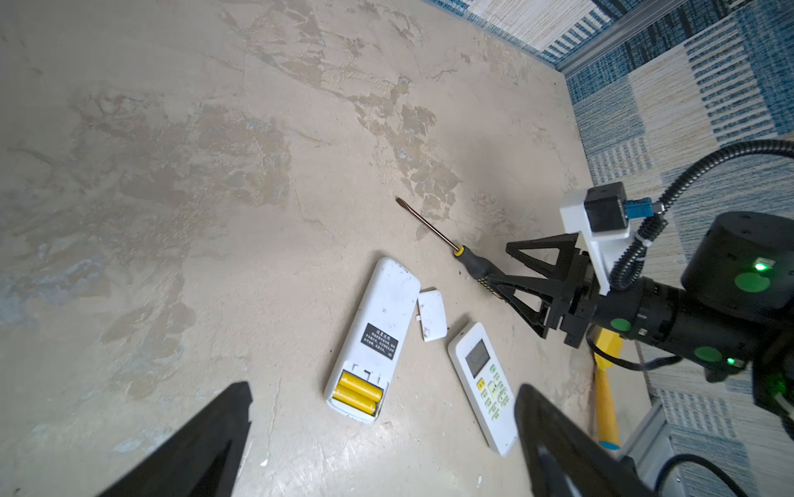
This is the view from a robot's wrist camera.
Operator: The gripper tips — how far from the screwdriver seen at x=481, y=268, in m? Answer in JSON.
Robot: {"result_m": 0.276}
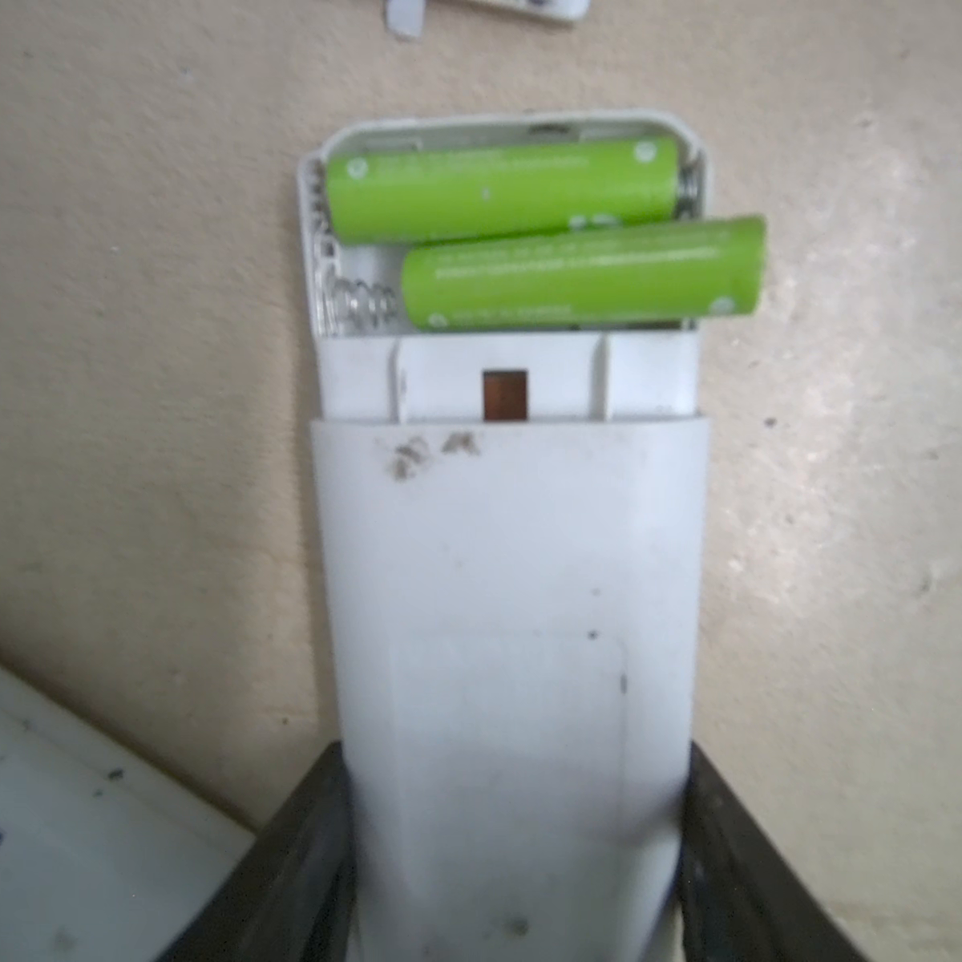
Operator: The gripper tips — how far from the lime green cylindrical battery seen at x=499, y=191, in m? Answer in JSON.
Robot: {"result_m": 0.086}
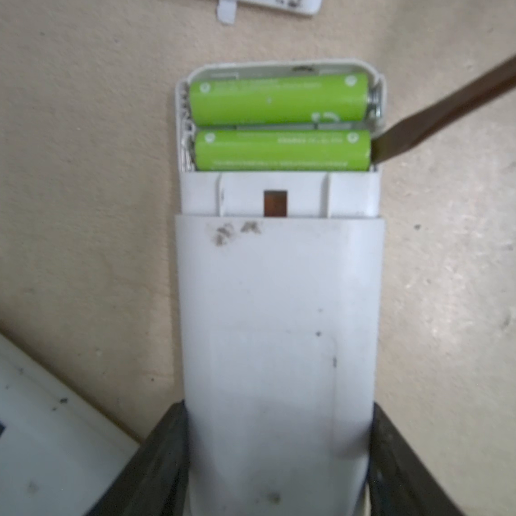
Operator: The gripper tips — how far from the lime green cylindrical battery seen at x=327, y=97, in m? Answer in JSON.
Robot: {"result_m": 0.087}
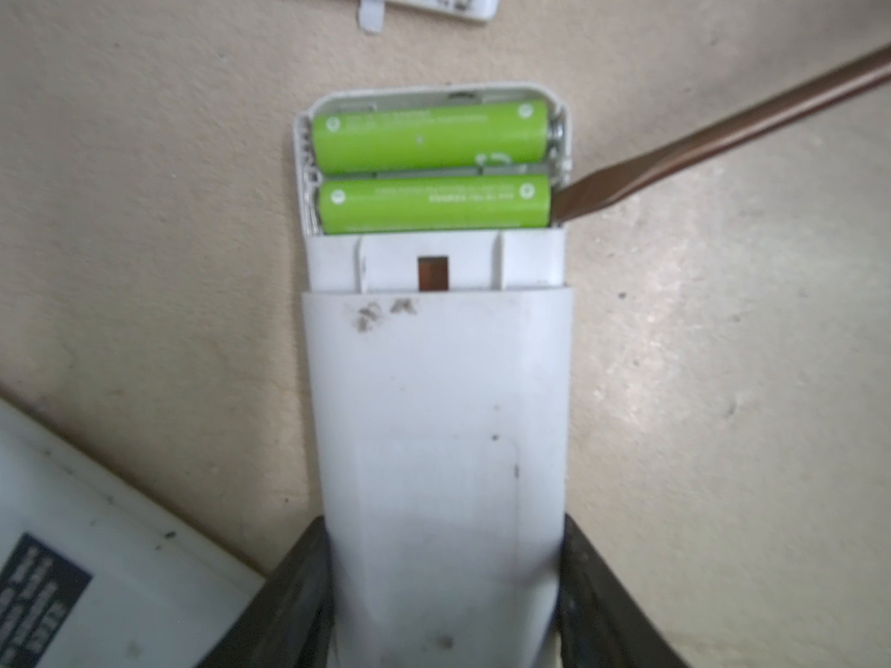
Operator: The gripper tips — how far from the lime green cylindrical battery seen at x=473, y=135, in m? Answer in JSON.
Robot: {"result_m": 0.087}
